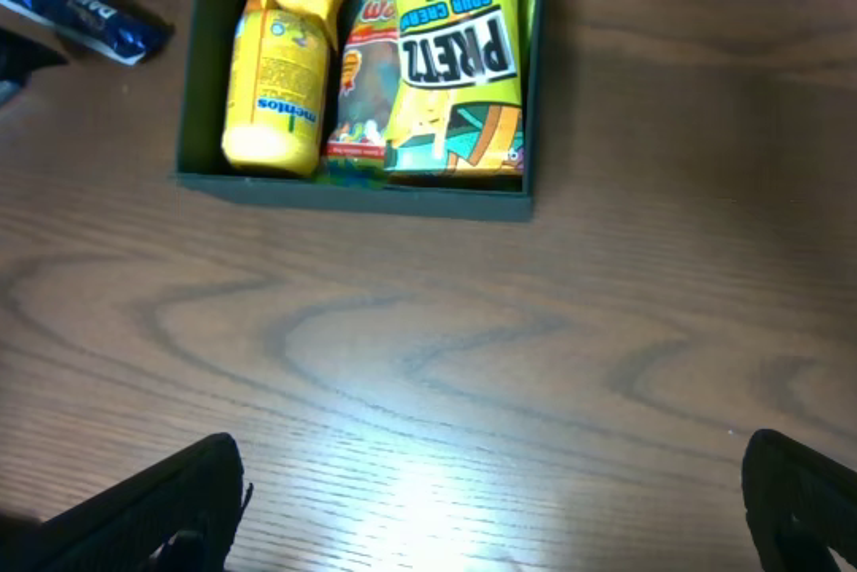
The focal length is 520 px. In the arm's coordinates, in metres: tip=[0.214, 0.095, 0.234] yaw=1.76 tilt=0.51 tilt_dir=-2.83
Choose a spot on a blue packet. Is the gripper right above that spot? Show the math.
Blue packet: at (92, 23)
Spot straight below the gripper: (510, 367)
Offset right in the image ≈ -0.284 m
Offset up in the image ≈ 0.229 m
Image right, in the arm's axes = (cos(yaw), sin(yaw)) = (cos(1.76), sin(1.76)) = (-0.188, 0.982)
Image up, in the arm's axes = (-sin(yaw), cos(yaw)) = (-0.982, -0.188)
Move = offset right × image right + offset up × image up = -0.284 × (-0.188, 0.982) + 0.229 × (-0.982, -0.188) = (-0.171, -0.322) m
Target = tip + move = (0.214, 0.095) + (-0.171, -0.322) = (0.043, -0.227) m
Distance to move = √((-0.171)² + (-0.322)²) = 0.365 m
Lined up (within 0.02 m)? 0.365 ≥ 0.02, so no
